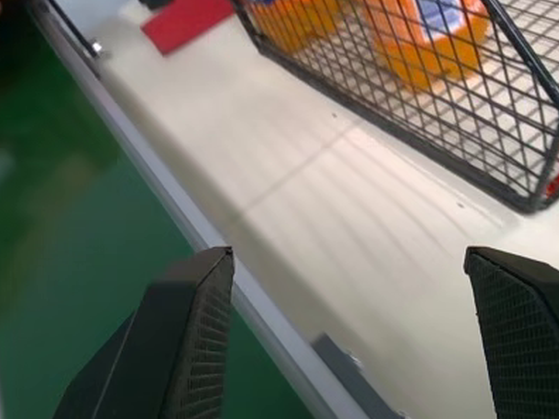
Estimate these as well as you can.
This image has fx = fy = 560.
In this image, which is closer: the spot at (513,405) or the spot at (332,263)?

The spot at (513,405).

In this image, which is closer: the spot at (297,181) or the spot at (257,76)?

The spot at (297,181).

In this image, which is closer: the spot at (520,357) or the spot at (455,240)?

The spot at (520,357).

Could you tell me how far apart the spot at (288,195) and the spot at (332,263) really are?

0.061 metres.

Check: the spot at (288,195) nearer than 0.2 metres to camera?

No.

